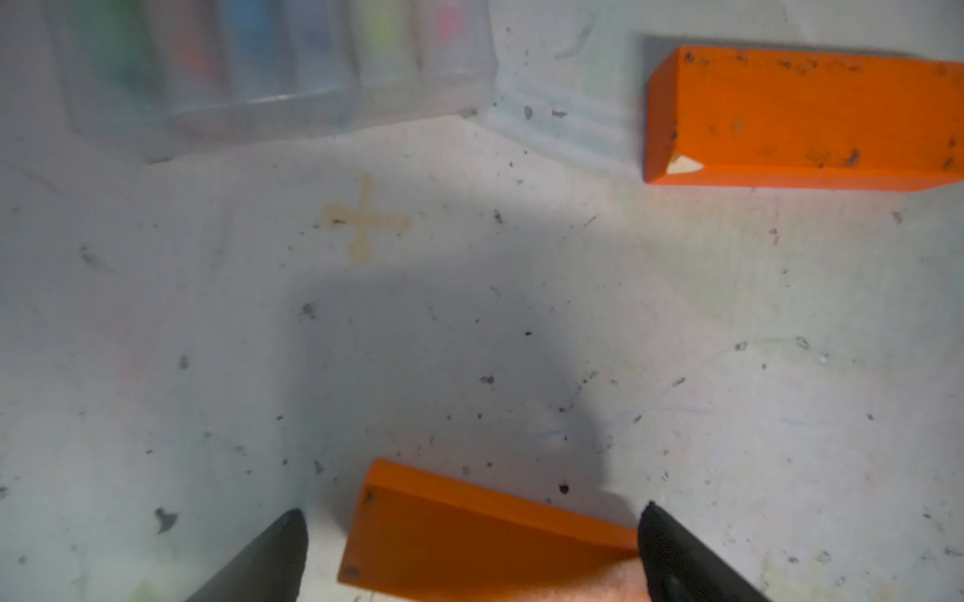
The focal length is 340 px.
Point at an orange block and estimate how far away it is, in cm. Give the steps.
Location: (447, 540)
Opposite edges: (353, 518), (580, 580)
Apparent size = √((580 − 353)² + (580 − 518)²) = 235 px
True size ≈ 6.4 cm
Distance from the camera = focal length × true size / apparent size = 340 × 6.4 / 235 = 9.3 cm
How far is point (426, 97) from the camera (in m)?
0.086
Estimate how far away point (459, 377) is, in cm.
10.0
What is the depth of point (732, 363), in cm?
10.6
